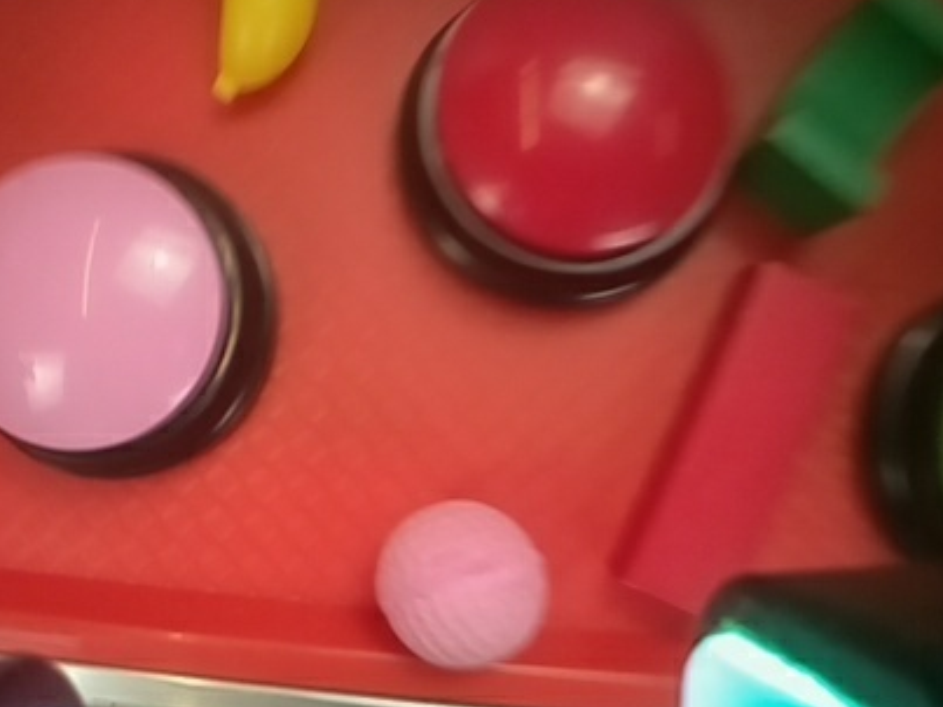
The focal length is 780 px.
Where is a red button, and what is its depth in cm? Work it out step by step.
Position in the image: (579, 87)
Endpoints: (441, 141), (723, 84)
Size in pixels = sqrt((723 - 441)**2 + (141 - 84)**2) = 288 px
Real size ~ 7.0 cm
Depth = focal length * real size / size in pixels = 780 * 7.0 / 288 = 19.0 cm
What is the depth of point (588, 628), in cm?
20.6
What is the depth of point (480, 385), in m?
0.208
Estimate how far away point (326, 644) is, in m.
0.195
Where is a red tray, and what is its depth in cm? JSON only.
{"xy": [12, 5], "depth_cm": 21.1}
